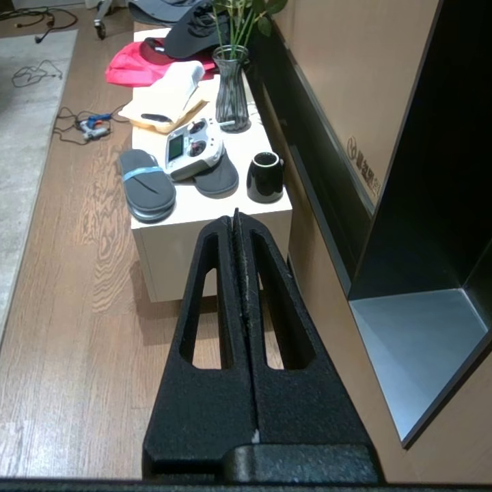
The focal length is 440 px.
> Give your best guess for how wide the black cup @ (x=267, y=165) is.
Approx. 0.08 m.
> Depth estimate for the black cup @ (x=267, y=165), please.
Approx. 1.03 m.
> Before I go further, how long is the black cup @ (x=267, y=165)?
Approx. 0.12 m.
